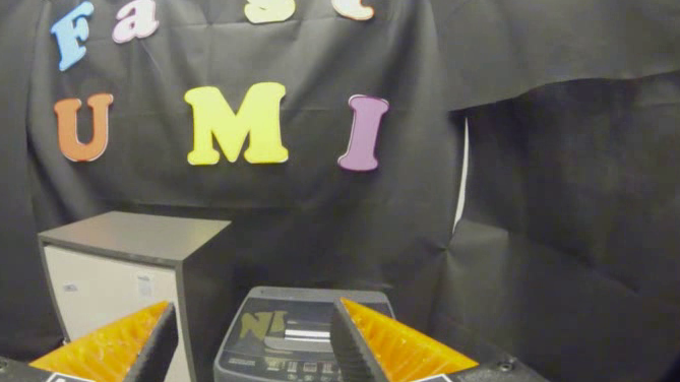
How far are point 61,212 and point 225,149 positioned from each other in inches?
30.83

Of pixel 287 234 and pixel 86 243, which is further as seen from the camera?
pixel 287 234

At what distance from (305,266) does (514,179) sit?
804mm

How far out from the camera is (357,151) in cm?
116.1

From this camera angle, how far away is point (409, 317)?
1.21 metres

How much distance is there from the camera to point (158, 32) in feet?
3.23

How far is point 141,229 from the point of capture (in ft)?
2.03

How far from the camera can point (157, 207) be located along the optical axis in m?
1.09

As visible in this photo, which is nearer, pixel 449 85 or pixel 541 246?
pixel 541 246

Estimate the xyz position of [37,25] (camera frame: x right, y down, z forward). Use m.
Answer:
(-1.286, -0.888, 0.835)

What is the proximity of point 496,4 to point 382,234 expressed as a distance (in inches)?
37.79

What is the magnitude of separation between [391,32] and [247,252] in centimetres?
108.2

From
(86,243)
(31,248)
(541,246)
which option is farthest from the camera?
(31,248)

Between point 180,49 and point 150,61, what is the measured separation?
129mm

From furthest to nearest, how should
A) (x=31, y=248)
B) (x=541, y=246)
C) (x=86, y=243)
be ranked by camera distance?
(x=31, y=248)
(x=541, y=246)
(x=86, y=243)

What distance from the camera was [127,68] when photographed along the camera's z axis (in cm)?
99.5

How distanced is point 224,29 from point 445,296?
135.5 centimetres

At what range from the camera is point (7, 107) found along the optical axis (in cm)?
78.8

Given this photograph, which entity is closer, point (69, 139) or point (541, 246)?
point (541, 246)

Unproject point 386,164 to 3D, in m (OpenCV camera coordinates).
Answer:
(0.170, -0.108, 1.180)

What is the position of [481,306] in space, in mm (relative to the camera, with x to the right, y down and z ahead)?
(464, 402, 925)

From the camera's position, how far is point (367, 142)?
3.801ft

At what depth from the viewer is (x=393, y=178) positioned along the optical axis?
1185mm
